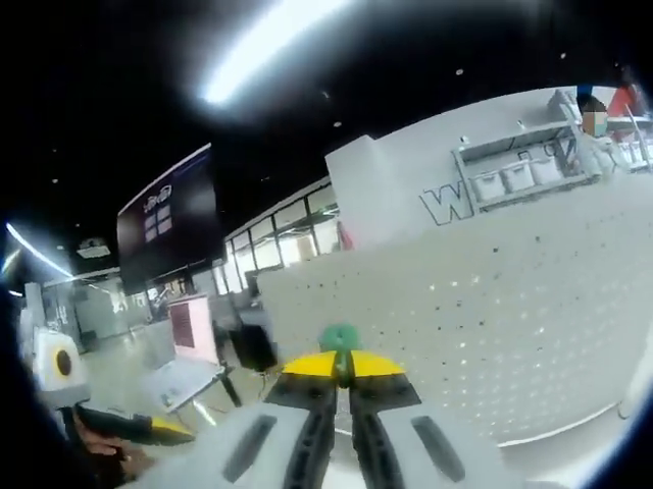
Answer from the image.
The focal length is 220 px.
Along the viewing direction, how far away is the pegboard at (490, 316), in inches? Around 7.5in
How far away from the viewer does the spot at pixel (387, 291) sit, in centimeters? Around 25.8cm
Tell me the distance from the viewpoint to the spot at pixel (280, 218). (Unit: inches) Around 187.8in
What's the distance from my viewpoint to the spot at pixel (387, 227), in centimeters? Around 267.9cm
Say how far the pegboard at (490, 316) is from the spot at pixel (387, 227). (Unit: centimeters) Around 255.0cm
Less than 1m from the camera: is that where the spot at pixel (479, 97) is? No
